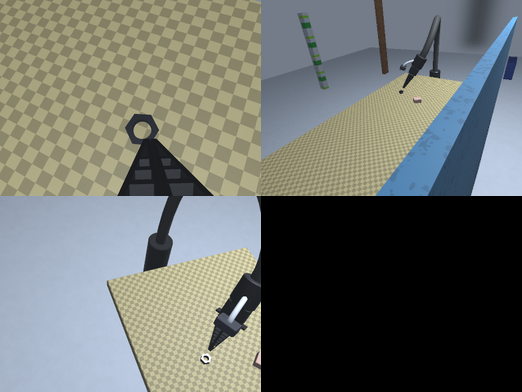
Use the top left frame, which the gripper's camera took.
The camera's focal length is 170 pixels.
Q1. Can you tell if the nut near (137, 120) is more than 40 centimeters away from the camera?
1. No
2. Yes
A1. 1

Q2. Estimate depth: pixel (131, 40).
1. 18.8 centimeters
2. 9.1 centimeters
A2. 1

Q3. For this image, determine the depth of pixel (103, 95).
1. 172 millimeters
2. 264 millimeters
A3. 1

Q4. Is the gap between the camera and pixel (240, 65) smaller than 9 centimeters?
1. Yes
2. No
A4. 2

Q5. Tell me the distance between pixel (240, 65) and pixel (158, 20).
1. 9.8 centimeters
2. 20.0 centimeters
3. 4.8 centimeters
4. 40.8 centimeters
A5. 1

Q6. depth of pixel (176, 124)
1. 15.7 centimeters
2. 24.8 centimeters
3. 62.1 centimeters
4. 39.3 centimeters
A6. 1

